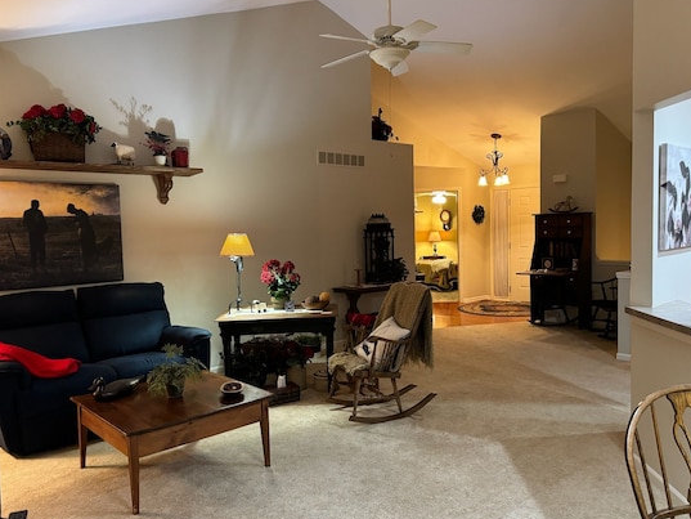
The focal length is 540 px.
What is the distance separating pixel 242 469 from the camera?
324cm

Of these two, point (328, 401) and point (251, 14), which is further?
point (251, 14)

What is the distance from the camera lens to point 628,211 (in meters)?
7.36

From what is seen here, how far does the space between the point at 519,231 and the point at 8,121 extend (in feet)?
26.2

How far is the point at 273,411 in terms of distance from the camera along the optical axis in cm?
424

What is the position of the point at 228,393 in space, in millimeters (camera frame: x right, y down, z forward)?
(-707, 808, 3245)

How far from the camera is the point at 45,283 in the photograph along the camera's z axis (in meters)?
4.39

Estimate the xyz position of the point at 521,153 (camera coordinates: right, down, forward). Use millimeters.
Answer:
(2992, -1791, 9074)

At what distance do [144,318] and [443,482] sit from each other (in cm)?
285

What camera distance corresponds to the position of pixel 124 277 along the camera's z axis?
191 inches

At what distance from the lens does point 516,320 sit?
8050 millimetres

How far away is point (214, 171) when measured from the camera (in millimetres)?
5405

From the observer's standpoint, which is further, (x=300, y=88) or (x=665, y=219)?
(x=300, y=88)

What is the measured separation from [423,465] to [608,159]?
567 cm

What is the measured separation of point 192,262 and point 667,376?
160 inches

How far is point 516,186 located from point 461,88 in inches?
118

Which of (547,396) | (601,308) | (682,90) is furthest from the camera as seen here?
(601,308)

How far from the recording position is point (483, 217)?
9915 mm

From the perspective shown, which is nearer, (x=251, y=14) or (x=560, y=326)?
(x=251, y=14)

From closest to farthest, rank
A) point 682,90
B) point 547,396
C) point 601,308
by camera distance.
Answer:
1. point 682,90
2. point 547,396
3. point 601,308

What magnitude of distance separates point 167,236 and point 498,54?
4272 mm

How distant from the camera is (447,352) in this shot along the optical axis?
19.8 ft

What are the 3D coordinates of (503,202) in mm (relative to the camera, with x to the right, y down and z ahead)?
(2908, -1040, 9826)
